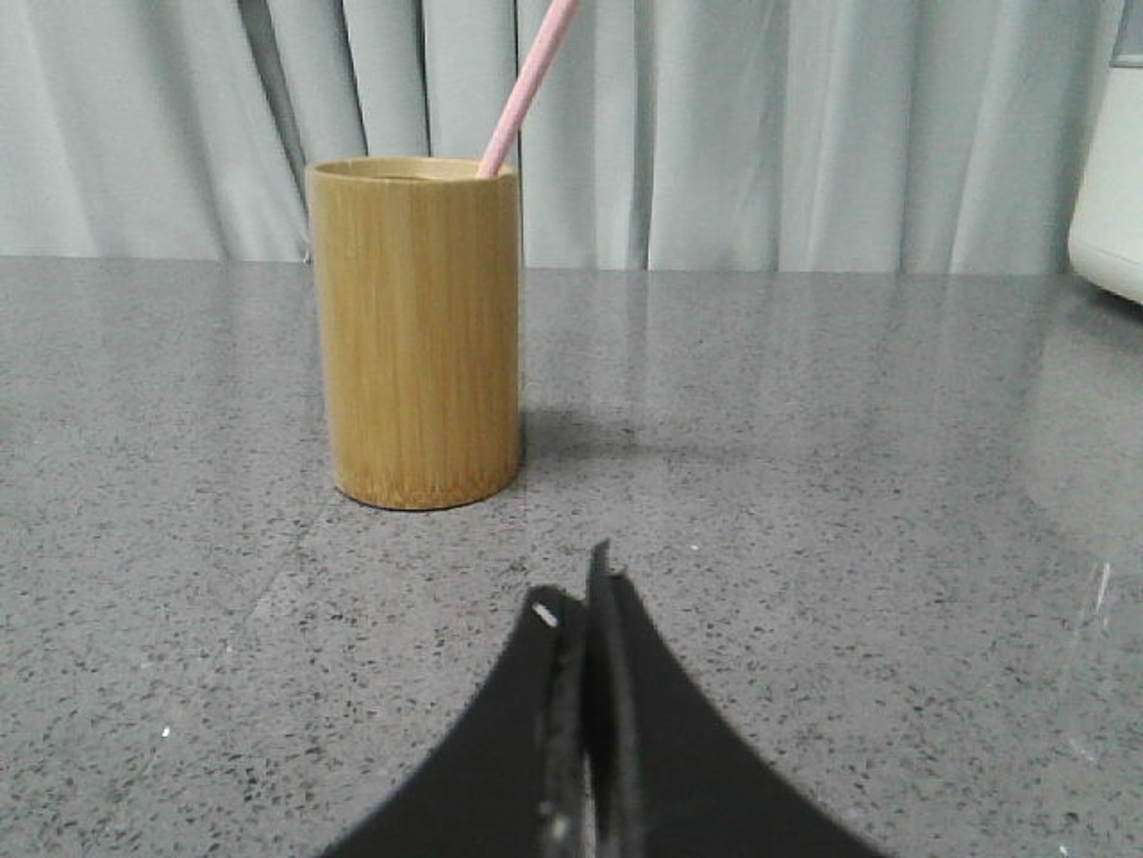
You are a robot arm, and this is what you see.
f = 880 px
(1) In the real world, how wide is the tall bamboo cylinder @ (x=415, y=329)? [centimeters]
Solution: 7.6 cm
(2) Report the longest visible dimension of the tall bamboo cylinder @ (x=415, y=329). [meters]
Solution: 0.150 m
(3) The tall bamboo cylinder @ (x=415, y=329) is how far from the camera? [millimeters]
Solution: 326 mm
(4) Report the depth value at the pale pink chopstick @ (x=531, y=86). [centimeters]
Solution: 31.7 cm
